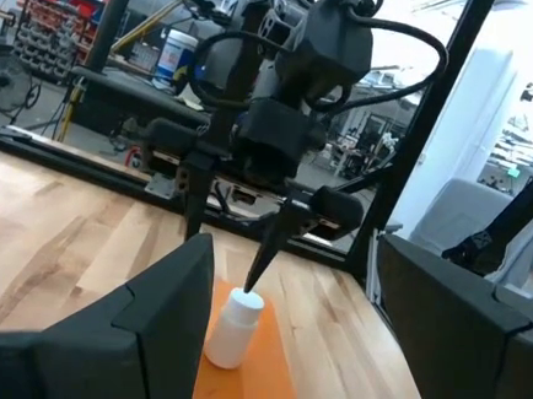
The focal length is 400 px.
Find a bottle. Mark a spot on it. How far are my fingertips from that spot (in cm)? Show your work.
Where the fingertips would meet: at (298, 251), depth ≈ 11.0 cm
Bottle: at (226, 345), depth ≈ 39.3 cm
Forward = object depth - fingertip depth = 39.3 - 11.0 = 28.3 cm
Right of the fingertips ≈ -4.5 cm
Down from the fingertips ≈ 14.3 cm
Distance = √(forward² + right² + down²) = √(28.3² + (-4.5)² + 14.3²) = 32.0 cm
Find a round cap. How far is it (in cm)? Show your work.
Position in the image: (242, 308)
Opposite edges: (229, 299), (260, 313)
Apparent size = √((260 - 229)² + (313 - 299)²) = 34 px
Real size ≈ 3.4 cm
Depth = focal length × real size / apparent size = 400 × 3.4 / 34 = 40.0 cm
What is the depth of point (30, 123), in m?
3.39
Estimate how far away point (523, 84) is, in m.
3.55
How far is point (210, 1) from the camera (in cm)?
125.6
